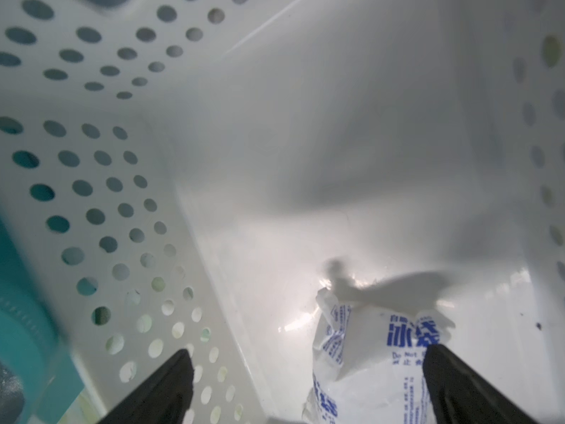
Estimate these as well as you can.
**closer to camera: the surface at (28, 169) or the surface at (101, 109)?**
the surface at (28, 169)

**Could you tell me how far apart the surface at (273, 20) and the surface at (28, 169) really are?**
Just about 131 mm.

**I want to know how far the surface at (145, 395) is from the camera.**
It's about 74 mm away.

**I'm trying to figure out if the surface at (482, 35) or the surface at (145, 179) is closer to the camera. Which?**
The surface at (482, 35), by the look of it.

